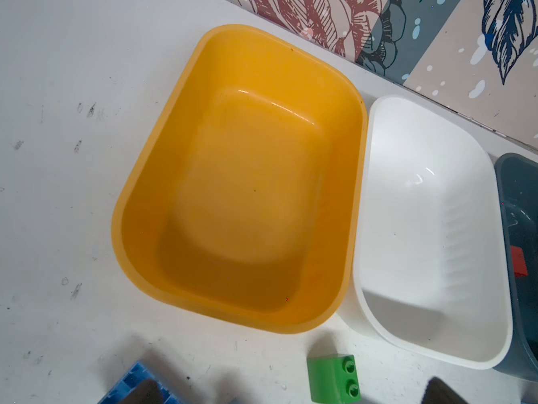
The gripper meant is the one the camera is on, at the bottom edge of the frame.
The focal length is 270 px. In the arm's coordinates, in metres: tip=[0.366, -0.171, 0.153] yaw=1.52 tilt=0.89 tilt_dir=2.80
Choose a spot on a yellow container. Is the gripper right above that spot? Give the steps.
Yellow container: pixel (239, 188)
Spot straight below the gripper: (228, 368)
Offset right in the image: about -0.001 m
Offset up in the image: about 0.151 m
Image right, in the arm's axes = (cos(yaw), sin(yaw)) = (cos(1.52), sin(1.52)) = (0.051, 0.999)
Image up, in the arm's axes = (-sin(yaw), cos(yaw)) = (-0.999, 0.051)
Move = offset right * image right + offset up * image up = -0.001 * (0.051, 0.999) + 0.151 * (-0.999, 0.051) = (-0.151, 0.007) m
New position = tip + move = (0.366, -0.171) + (-0.151, 0.007) = (0.215, -0.164) m
Length of the move = sqrt((-0.151)^2 + 0.007^2) = 0.151 m
Lined up (within 0.02 m)? 0.151 >= 0.02, so no
